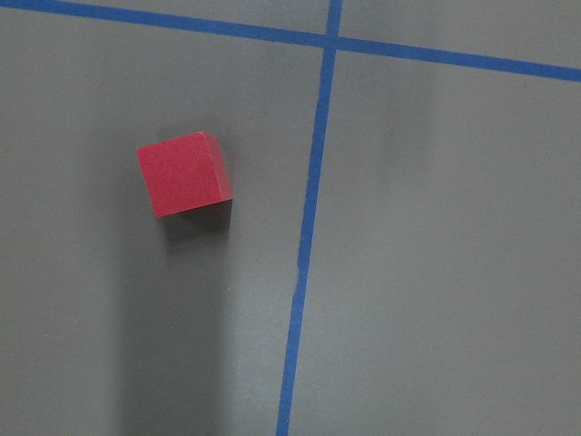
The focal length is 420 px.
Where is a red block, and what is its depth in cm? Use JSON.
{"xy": [182, 168], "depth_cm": 28.8}
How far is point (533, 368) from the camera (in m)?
0.36
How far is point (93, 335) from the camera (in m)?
0.35
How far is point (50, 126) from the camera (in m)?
0.34
